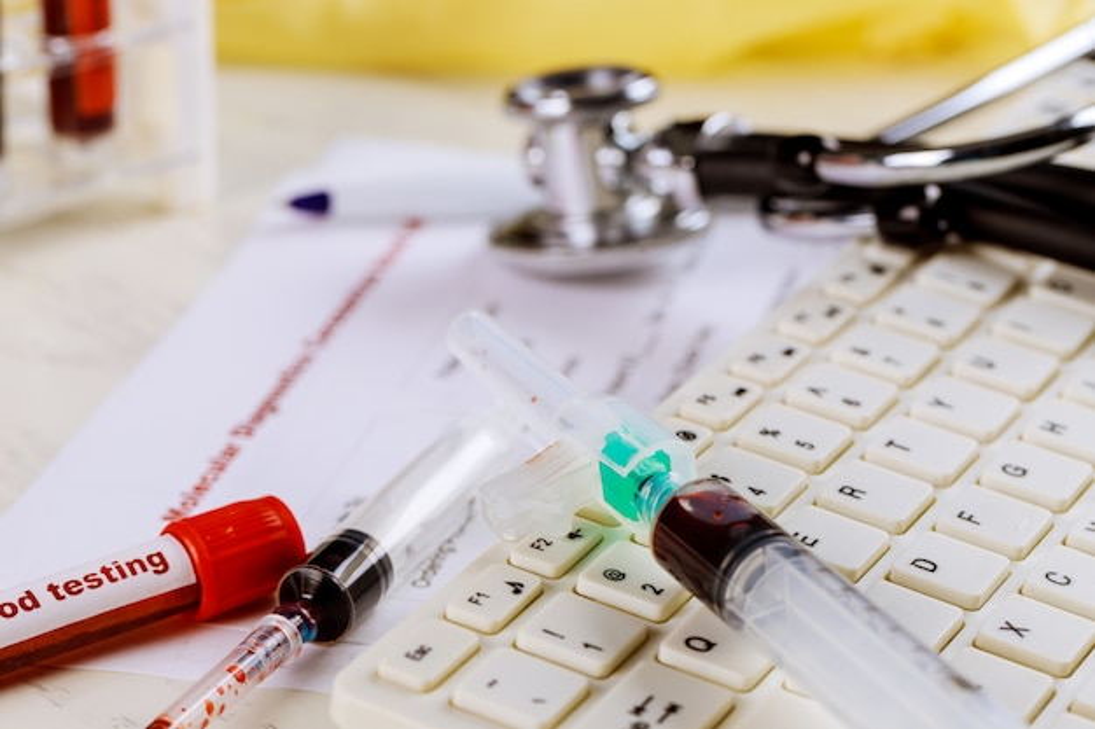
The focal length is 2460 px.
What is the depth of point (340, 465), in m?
0.389
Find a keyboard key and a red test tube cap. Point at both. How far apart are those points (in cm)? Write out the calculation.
Keyboard key: at (581, 635), depth ≈ 31.2 cm
Red test tube cap: at (240, 551), depth ≈ 34.3 cm
Difference in the image plane ≈ 4.8 cm
Depth difference = 34.3 − 31.2 = 3.1 cm
Distance = √(difference in the image plane² + depth difference²) = √(4.8² + 3.1²) = 5.7 cm
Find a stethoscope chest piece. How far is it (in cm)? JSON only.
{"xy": [595, 179], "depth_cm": 45.0}
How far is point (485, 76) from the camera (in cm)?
58.1
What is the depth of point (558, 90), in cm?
44.3
